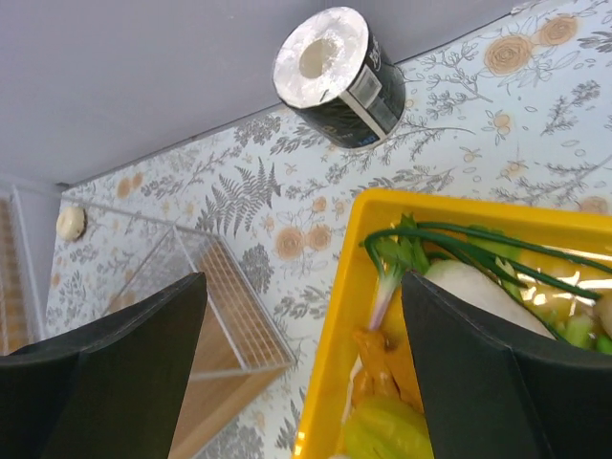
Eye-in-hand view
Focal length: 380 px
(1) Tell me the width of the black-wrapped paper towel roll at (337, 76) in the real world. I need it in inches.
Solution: Approximately 3.7 inches.
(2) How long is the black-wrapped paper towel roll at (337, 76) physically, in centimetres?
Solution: Best guess, 13.6 centimetres.
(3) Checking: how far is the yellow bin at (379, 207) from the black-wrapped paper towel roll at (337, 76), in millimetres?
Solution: Estimated: 118 millimetres.
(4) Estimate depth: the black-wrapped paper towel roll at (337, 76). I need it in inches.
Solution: That's 12.7 inches.
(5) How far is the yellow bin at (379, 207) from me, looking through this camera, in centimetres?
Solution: The yellow bin at (379, 207) sits about 33.0 centimetres away.
